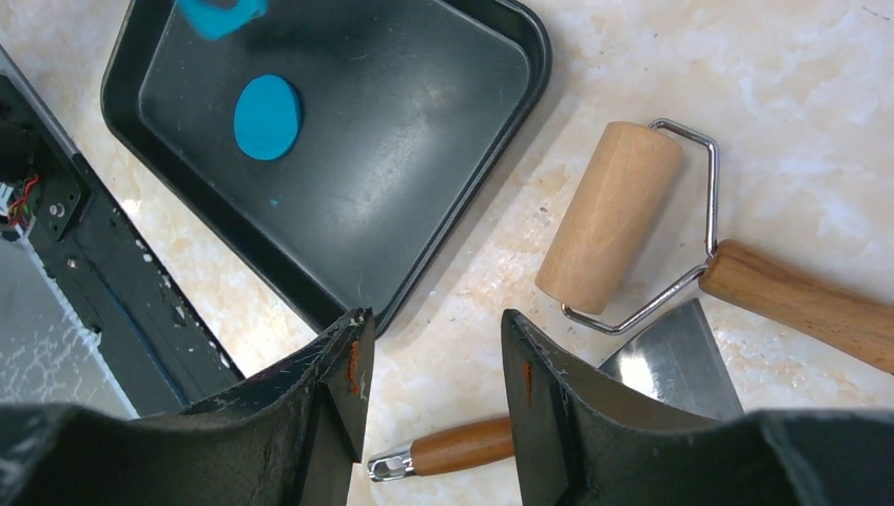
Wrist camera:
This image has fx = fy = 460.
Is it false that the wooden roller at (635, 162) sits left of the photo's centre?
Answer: Yes
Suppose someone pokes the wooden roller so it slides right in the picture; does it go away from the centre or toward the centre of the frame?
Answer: Away from the centre
